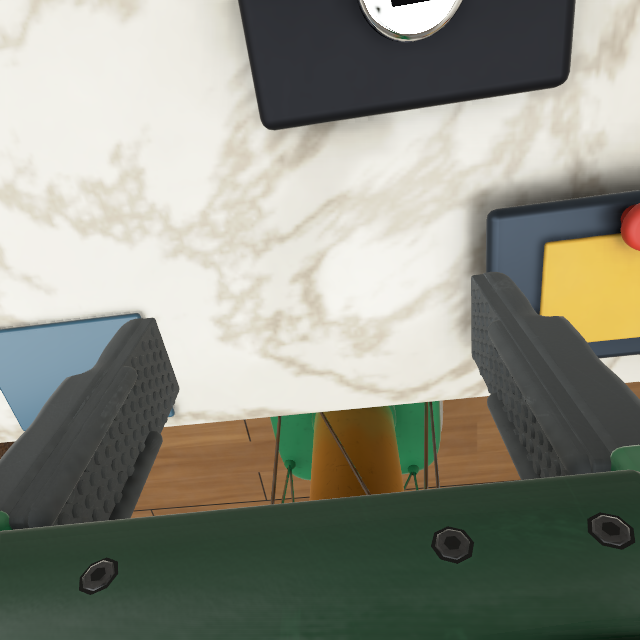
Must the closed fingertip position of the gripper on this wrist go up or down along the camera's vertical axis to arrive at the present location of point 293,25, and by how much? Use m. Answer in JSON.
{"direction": "up", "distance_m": 0.147}

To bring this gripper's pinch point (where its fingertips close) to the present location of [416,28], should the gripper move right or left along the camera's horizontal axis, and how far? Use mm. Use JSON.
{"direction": "right", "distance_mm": 43}

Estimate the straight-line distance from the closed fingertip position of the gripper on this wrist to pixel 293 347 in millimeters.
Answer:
210

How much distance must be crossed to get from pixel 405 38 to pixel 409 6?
0.039 ft

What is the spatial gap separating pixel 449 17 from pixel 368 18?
0.035 meters

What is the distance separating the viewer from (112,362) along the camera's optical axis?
128 millimetres

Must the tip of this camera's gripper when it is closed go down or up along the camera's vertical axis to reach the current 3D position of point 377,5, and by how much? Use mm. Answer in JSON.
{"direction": "up", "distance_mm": 139}

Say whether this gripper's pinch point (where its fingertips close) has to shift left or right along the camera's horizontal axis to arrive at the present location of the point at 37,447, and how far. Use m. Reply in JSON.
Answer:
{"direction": "left", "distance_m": 0.056}

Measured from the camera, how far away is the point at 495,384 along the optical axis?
0.429 ft

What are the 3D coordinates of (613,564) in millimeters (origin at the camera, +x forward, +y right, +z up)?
(52, 31, -26)

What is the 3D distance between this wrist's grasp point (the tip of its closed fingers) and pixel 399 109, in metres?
0.160

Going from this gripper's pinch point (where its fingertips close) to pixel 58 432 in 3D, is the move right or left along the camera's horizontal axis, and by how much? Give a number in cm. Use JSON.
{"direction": "left", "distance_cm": 5.4}

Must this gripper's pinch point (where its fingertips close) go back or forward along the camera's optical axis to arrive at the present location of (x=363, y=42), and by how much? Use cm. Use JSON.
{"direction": "forward", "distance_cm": 8.7}

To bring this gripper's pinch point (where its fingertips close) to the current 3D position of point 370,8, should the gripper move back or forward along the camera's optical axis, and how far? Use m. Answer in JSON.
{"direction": "forward", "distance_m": 0.057}

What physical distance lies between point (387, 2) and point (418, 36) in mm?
19

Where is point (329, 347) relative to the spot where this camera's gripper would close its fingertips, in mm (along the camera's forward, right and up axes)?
(208, 8, -15)

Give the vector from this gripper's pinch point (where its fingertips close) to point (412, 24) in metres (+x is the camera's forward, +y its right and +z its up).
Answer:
(0.059, 0.041, 0.133)

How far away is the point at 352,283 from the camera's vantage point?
13.27 inches

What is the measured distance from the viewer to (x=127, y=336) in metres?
0.140

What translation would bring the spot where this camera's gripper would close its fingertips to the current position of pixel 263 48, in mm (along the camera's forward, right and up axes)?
(89, -27, 139)
